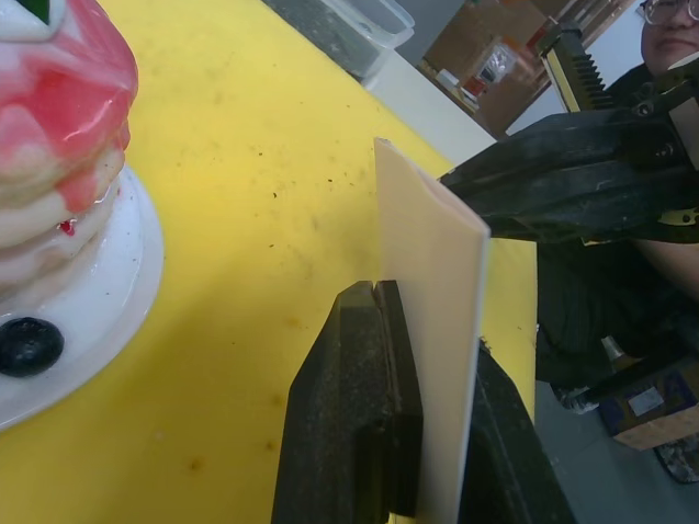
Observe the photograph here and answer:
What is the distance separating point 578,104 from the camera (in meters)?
0.152

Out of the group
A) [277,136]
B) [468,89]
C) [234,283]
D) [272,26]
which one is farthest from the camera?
[468,89]

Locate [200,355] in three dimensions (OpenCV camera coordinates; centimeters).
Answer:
(-4.7, 3.0, 13.6)

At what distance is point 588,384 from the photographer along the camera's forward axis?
97.2 cm

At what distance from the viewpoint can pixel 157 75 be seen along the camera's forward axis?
0.694 ft

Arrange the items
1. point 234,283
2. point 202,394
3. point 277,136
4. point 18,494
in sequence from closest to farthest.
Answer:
point 18,494 < point 202,394 < point 234,283 < point 277,136

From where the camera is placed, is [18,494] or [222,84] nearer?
[18,494]

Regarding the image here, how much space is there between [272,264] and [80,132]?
3.84 inches

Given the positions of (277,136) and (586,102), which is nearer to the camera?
(586,102)

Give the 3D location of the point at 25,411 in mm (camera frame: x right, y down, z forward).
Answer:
(-72, 33, 95)

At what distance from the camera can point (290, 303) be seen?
17.1cm

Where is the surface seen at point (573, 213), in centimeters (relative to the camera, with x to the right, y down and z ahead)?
(5.6, -1.2, 10.7)

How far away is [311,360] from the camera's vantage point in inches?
2.75

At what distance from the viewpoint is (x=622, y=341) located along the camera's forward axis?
923 mm

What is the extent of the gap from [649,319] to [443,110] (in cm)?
68.7

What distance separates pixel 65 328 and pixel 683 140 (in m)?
0.173

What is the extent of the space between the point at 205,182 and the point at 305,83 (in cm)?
15.0

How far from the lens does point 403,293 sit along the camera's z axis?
0.076 meters

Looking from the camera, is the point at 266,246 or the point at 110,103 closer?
the point at 110,103

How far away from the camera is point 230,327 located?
0.149 m

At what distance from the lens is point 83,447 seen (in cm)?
10.4

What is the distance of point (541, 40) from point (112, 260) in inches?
6.54

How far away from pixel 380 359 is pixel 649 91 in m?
0.124
